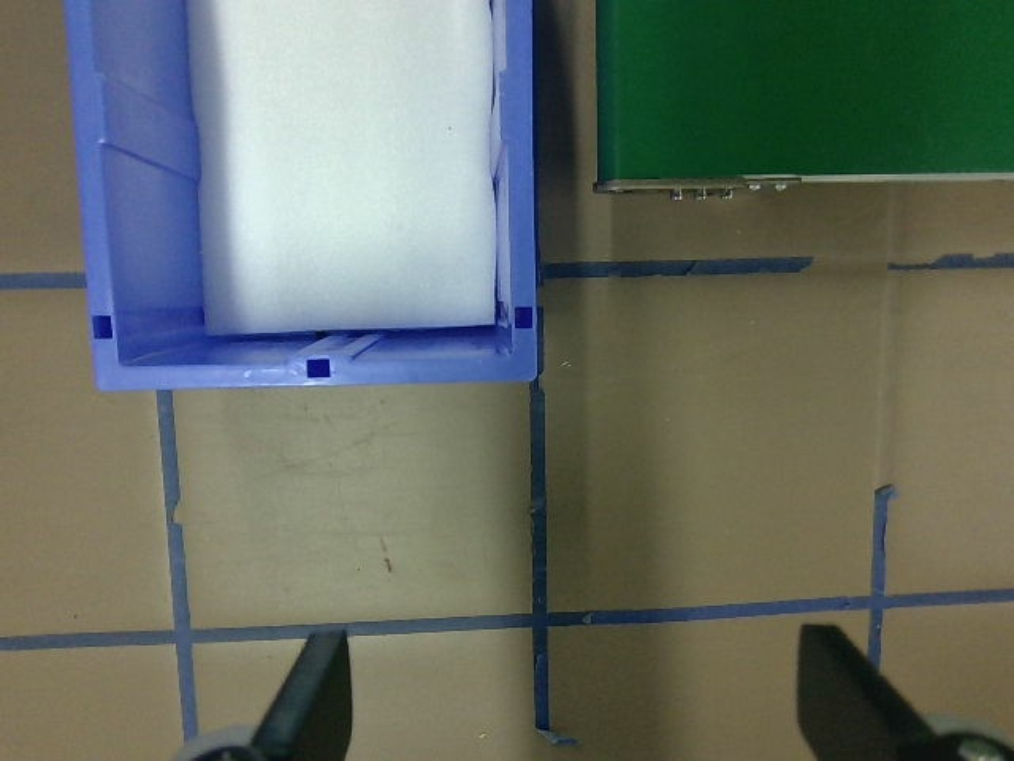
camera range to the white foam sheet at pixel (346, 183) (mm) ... 430
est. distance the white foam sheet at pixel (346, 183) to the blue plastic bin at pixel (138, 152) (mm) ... 113
